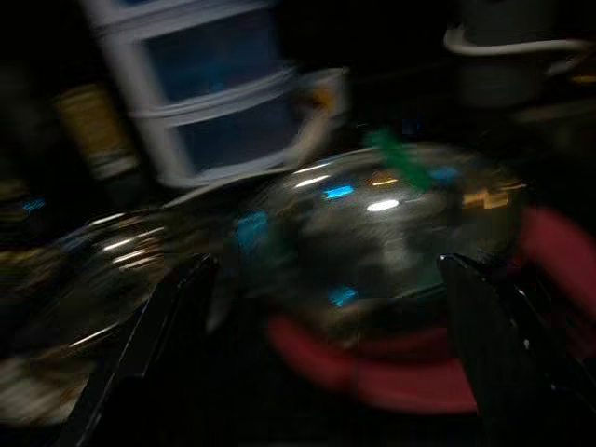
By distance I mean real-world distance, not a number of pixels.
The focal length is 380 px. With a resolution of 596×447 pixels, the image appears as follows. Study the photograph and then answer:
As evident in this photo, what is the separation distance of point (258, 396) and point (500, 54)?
1.633 feet

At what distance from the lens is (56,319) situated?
0.286m

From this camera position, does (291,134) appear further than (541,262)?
Yes

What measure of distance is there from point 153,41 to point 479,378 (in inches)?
19.11

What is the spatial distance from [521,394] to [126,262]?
0.325 meters

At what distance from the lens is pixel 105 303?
12.11 inches

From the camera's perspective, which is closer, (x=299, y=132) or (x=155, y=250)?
(x=155, y=250)

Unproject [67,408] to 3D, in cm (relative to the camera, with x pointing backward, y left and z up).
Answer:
(-23.4, 14.7, -11.8)

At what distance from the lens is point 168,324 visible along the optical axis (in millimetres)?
74

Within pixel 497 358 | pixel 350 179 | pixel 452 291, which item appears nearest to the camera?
pixel 497 358

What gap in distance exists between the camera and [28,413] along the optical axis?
237mm

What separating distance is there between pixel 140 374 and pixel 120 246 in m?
0.305

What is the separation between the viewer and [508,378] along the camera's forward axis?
0.072 m

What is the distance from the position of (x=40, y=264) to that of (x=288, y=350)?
238mm

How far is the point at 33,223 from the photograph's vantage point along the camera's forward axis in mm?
528

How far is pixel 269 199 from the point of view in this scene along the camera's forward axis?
0.274 m

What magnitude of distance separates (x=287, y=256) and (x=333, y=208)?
2.12 inches

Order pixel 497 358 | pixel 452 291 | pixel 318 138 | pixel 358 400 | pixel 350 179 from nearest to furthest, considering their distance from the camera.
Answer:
1. pixel 497 358
2. pixel 452 291
3. pixel 358 400
4. pixel 350 179
5. pixel 318 138

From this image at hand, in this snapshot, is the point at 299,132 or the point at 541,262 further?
the point at 299,132

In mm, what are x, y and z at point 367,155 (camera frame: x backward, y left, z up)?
(-289, -51, 50)

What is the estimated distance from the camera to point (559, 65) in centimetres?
51.8

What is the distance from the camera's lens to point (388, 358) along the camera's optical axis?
0.664 ft

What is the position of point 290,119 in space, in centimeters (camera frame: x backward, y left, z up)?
(-53.8, 1.6, 14.3)
